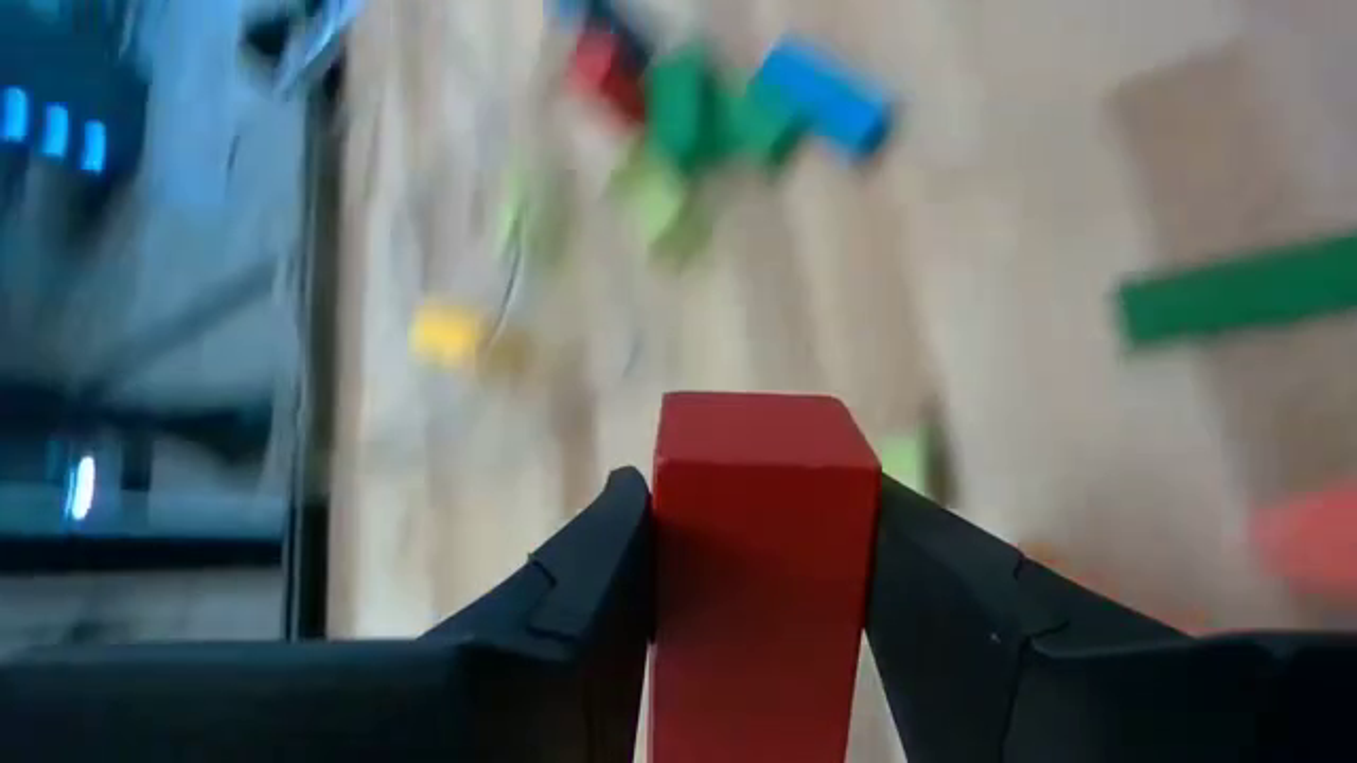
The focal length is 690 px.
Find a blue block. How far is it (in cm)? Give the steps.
Position in the image: (840, 102)
Endpoints: (807, 124), (847, 69)
Span in the image = sqrt((847 - 807)**2 + (124 - 69)**2) = 68 px
Physical span ~ 3.1 cm
Depth = focal length * physical span / span in the image = 690 * 3.1 / 68 = 31.5 cm
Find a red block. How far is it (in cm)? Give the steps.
Position in the image: (605, 77)
Endpoints: (576, 47), (644, 95)
Span in the image = sqrt((644 - 576)**2 + (95 - 47)**2) = 83 px
Physical span ~ 4.1 cm
Depth = focal length * physical span / span in the image = 690 * 4.1 / 83 = 34.1 cm
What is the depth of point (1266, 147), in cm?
24.6
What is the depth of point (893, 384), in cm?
29.6
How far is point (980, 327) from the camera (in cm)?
28.3
